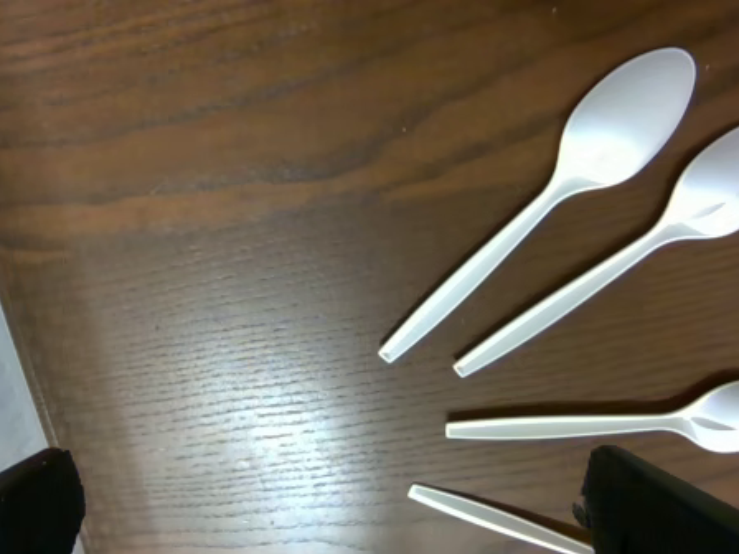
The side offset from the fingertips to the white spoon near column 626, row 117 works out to 11.6 cm right.
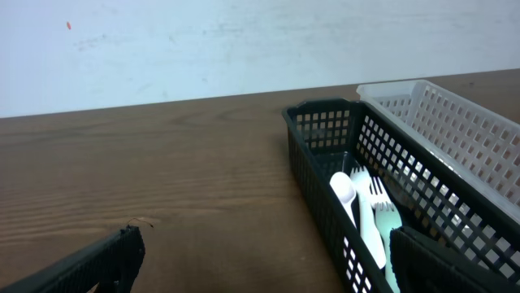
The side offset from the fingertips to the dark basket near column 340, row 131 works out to 11.8 cm right.
